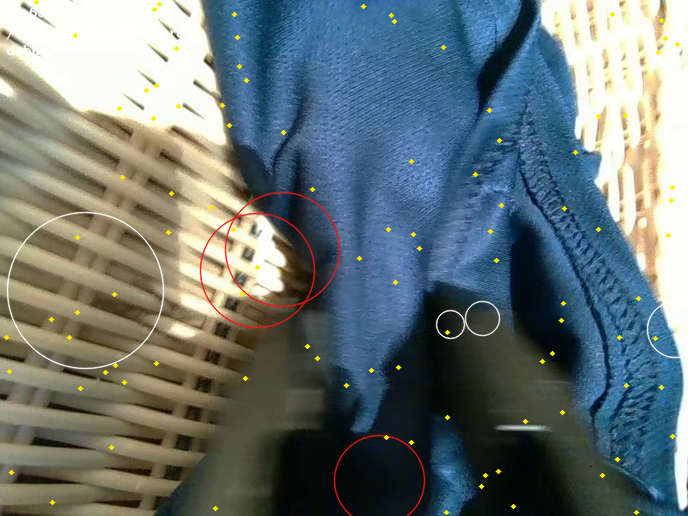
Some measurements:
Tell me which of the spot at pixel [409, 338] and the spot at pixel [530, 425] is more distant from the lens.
The spot at pixel [409, 338].
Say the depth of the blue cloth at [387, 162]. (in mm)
89 mm.
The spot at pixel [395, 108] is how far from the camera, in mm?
91 mm.
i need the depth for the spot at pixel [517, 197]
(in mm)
106 mm.
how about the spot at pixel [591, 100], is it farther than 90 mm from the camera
Yes.
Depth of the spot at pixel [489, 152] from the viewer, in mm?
103 mm.
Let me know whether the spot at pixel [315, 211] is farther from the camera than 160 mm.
No.
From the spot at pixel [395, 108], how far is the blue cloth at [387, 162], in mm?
13 mm.
